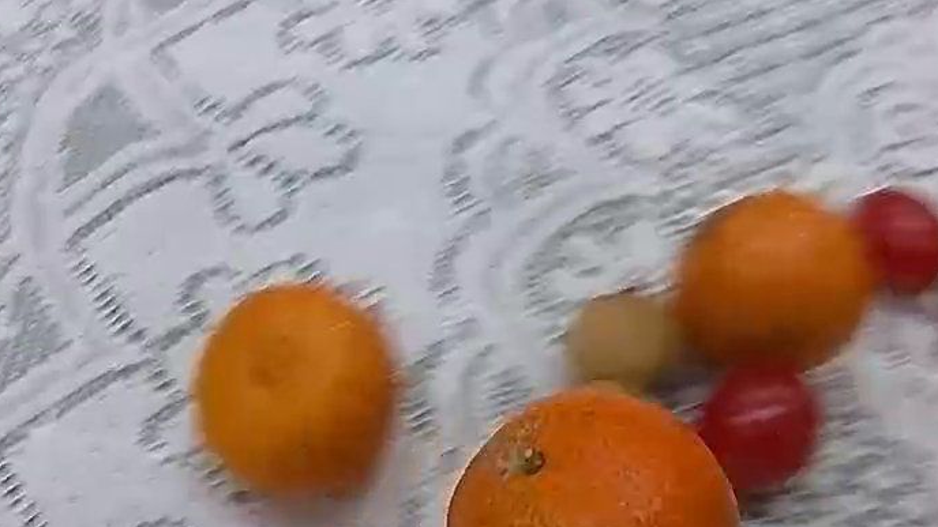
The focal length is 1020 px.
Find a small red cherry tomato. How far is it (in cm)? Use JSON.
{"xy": [758, 426], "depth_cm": 22.4}
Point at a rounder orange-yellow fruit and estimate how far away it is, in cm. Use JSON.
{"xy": [592, 524], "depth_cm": 12.8}
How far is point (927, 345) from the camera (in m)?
0.28
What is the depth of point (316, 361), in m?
0.20
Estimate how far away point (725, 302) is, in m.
0.23
